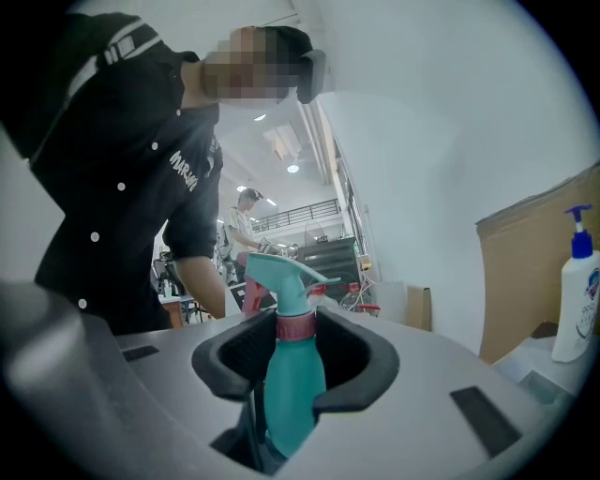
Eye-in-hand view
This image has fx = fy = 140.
- Give the depth of pixel (388, 138) relative to the camera. I need it in metres.
- Around 0.593m.
- Ranking pixel (406, 178) and pixel (337, 337) by distance from the camera, which comes out farther?
- Pixel (406, 178).
- Is pixel (352, 136) at a shallower depth than pixel (286, 310)?
- No.
- What's the depth of pixel (293, 329) in this frame? I need it in metres.
- Around 0.087m.
- What distance separates pixel (409, 174) from the camera? I need it in metres.
- Around 0.529m.
- Estimate the true distance between pixel (409, 174) and pixel (293, 329). I need it in metres.
- Around 0.758m.
